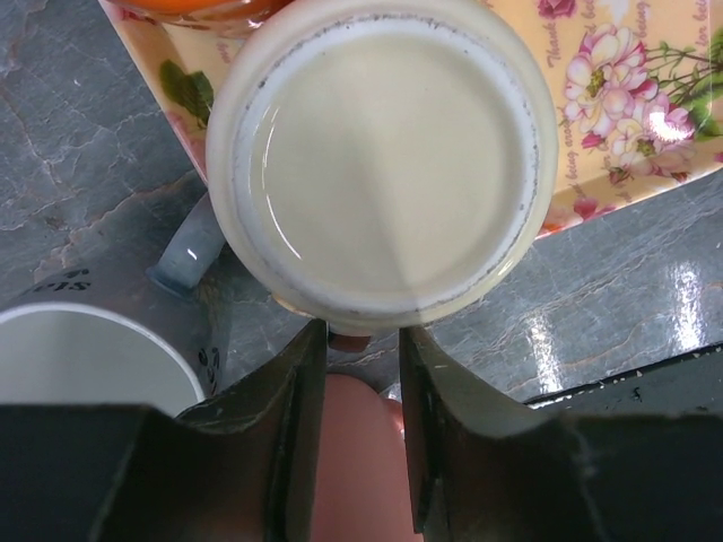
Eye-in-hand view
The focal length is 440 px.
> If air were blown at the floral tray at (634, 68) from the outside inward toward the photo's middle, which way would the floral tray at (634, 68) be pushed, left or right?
Left
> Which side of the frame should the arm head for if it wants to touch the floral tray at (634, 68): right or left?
Right
